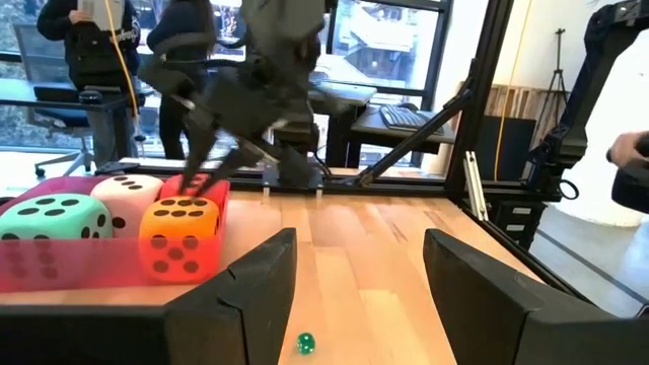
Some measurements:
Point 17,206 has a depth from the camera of 358 mm.
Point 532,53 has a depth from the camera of 3251 mm.
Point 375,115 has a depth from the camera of 1365 mm.
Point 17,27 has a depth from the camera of 2189 mm.
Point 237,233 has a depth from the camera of 519 mm.
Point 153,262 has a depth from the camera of 361 mm.
